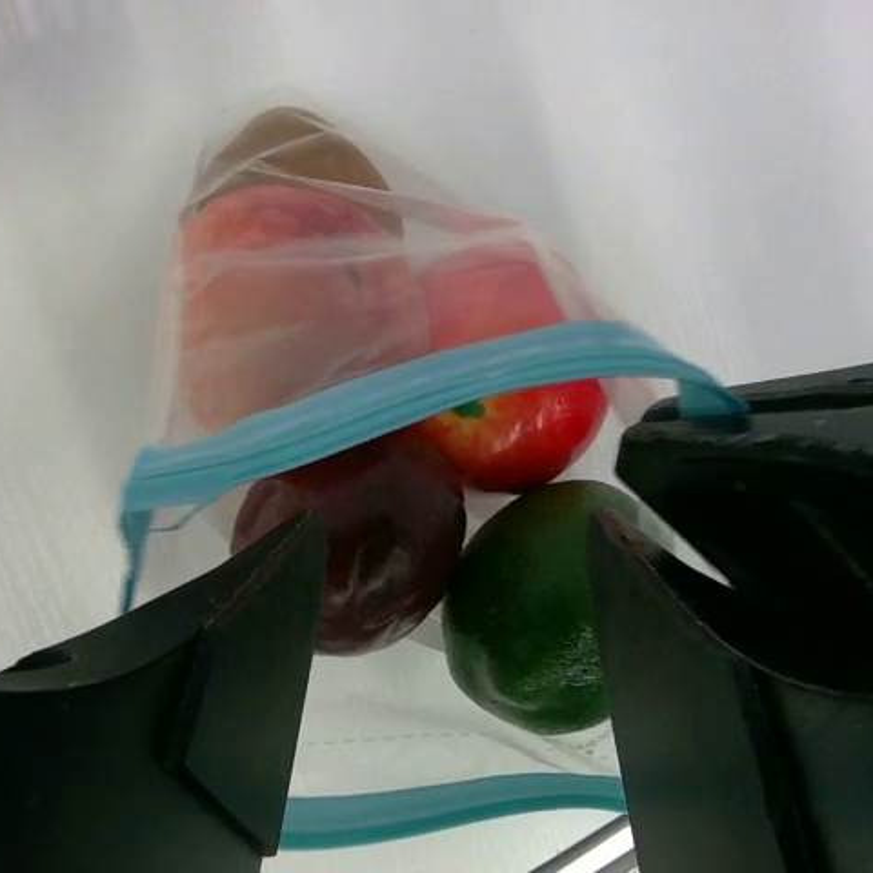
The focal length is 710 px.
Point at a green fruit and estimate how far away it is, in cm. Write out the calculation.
Position in the image: (519, 608)
Endpoints: (515, 724), (551, 485)
Span in pixels = sqrt((551 - 515)^2 + (724 - 485)^2) = 242 px
Real span: about 6.2 cm
Distance from the camera = focal length * real span / span in pixels = 710 * 6.2 / 242 = 18.2 cm
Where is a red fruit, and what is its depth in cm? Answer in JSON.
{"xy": [390, 501], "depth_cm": 17.1}
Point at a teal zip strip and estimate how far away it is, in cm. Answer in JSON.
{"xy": [353, 819], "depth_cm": 25.4}
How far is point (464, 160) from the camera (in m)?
0.279
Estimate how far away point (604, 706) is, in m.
0.175
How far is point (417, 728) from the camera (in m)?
0.264
